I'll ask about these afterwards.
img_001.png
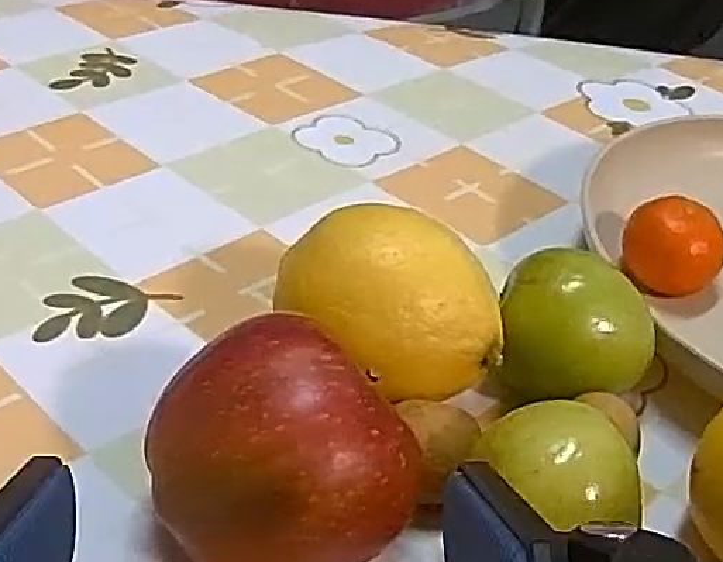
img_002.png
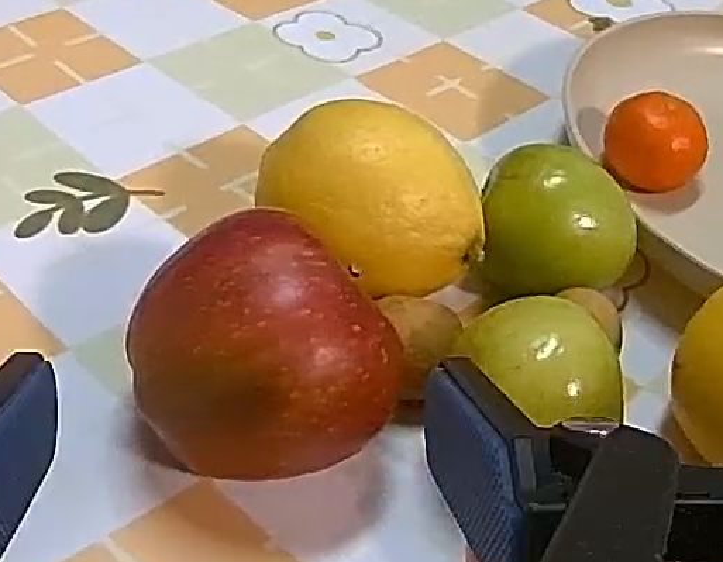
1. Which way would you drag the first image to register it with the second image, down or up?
up
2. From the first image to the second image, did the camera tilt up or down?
down
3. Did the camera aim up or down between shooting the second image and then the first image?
up
